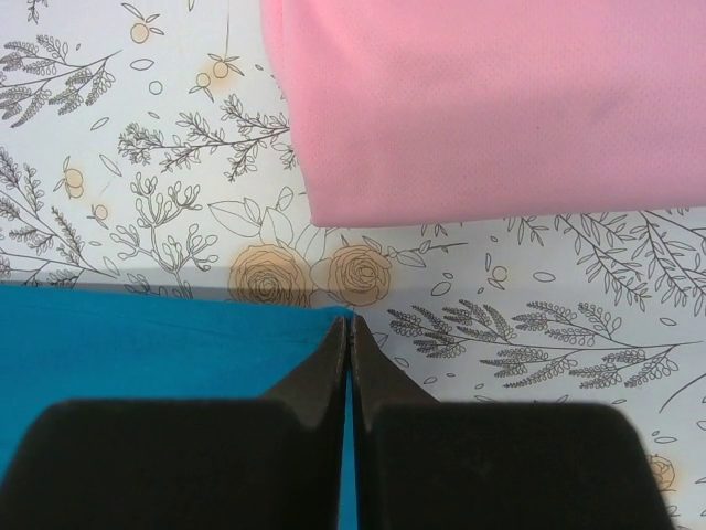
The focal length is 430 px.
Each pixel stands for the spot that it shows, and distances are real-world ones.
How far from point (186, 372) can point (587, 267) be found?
182mm

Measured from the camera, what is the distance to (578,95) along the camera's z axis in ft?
0.431

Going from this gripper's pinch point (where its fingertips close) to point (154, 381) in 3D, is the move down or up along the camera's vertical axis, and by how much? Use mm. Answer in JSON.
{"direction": "down", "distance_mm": 36}

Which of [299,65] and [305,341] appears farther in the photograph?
[305,341]

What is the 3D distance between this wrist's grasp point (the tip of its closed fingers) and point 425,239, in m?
0.049

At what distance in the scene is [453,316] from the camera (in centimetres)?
17.7

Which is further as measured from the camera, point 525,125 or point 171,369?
point 171,369

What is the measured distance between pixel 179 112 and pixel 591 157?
16.1cm

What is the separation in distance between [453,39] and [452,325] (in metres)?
0.104

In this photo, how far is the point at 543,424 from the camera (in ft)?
0.107

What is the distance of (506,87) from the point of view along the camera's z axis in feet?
0.444

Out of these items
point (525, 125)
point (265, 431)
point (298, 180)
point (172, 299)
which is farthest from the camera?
point (172, 299)

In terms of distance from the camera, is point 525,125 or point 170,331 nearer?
point 525,125

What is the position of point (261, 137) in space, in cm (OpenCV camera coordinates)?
(-3.8, -5.5, 17.9)

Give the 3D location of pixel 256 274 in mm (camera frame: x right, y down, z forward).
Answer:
(-43, 2, 192)

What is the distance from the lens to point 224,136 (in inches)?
7.18

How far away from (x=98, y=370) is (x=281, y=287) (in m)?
0.113

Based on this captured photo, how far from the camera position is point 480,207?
0.478ft

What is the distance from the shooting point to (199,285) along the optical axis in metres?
0.199

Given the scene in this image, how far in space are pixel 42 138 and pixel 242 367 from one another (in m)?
0.143

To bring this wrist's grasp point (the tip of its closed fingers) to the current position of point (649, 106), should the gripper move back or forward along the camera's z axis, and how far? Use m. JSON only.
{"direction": "back", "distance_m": 0.021}

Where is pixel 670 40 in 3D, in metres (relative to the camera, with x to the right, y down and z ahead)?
(0.092, -0.066, 0.124)

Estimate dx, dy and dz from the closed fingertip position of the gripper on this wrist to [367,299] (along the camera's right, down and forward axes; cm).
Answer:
(0.7, -0.7, 3.4)

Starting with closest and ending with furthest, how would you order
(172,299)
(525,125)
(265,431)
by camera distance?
(265,431) < (525,125) < (172,299)

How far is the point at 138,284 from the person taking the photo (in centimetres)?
20.6

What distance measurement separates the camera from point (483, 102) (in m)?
0.137

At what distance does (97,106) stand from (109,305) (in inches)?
3.62
